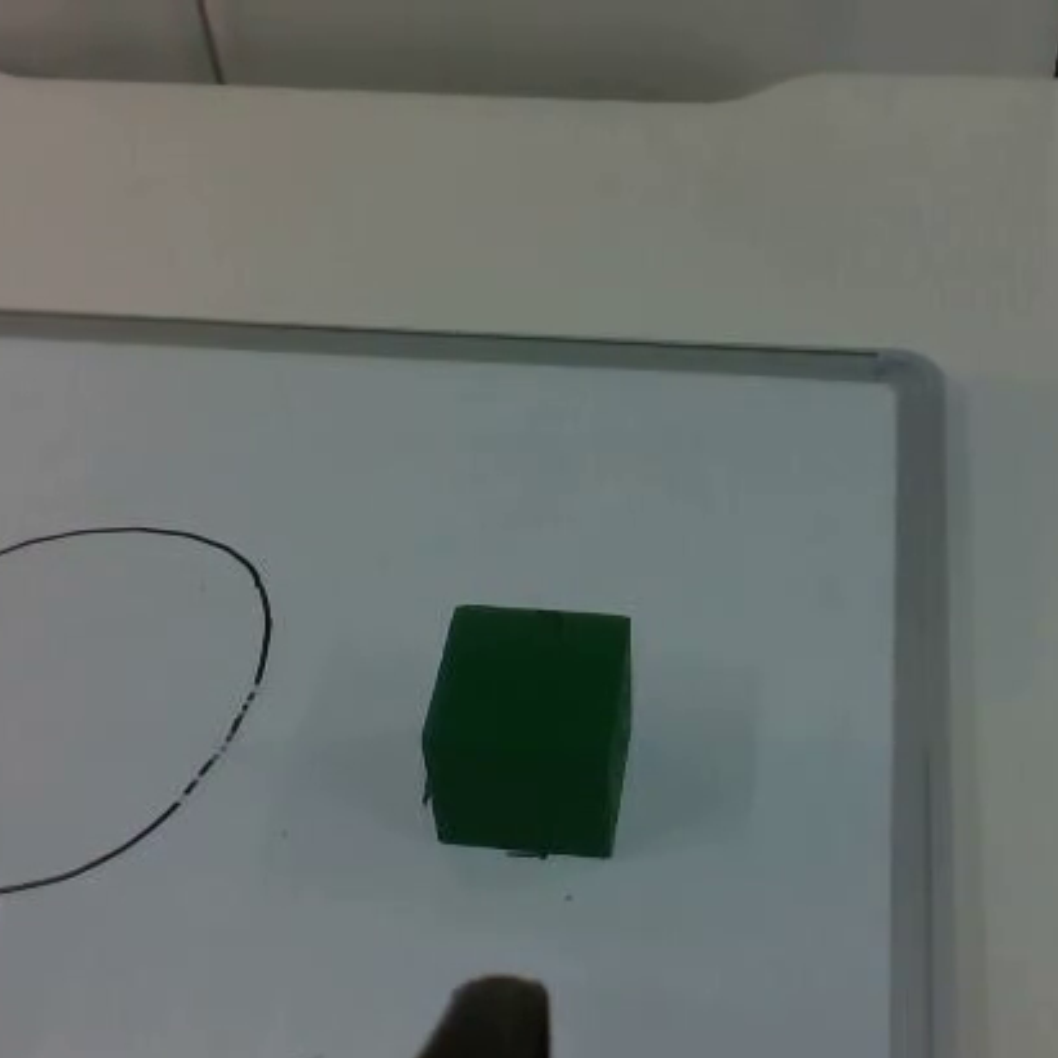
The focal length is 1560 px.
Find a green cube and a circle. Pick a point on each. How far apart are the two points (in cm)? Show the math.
Green cube: at (531, 729), depth ≈ 39.5 cm
Circle: at (57, 709), depth ≈ 47.4 cm
Gap in the image plane ≈ 14.6 cm
Depth gap = 47.4 - 39.5 = 7.9 cm
Total distance = √(gap in the image plane² + depth gap²) = √(14.6² + 7.9²) = 16.6 cm
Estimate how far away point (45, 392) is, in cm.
57.8
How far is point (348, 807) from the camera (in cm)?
44.5
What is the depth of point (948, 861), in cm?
42.4
